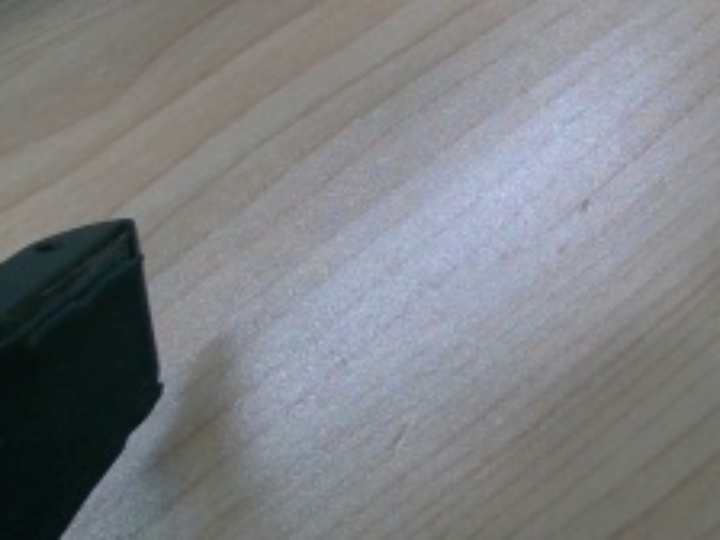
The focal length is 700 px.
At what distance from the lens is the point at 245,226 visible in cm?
12.3

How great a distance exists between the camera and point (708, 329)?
0.109m

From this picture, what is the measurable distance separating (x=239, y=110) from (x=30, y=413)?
0.246 ft

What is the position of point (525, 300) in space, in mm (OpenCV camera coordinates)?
(28, 5, 114)

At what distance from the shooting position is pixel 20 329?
0.233 ft

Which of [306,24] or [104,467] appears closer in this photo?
[104,467]

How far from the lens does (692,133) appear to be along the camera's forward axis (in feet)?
0.402

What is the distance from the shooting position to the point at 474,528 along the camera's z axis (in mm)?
102

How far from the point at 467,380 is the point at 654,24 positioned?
3.23 inches

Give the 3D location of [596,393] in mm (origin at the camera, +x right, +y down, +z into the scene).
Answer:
(38, 20, 107)

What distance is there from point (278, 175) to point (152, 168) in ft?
0.073

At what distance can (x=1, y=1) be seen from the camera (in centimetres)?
14.6

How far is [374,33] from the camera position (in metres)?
0.136

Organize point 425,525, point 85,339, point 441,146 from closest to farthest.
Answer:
point 85,339
point 425,525
point 441,146

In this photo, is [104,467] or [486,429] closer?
[104,467]

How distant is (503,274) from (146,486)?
0.064 meters

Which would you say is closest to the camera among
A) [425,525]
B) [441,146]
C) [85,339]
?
[85,339]

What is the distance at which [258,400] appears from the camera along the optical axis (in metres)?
0.112

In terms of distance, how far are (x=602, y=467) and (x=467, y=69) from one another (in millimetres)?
76

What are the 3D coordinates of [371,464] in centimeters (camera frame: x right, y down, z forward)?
(0.2, 2.9, 10.7)

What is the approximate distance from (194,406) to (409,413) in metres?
0.033

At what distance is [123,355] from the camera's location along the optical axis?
0.282ft

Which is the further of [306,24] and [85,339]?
[306,24]
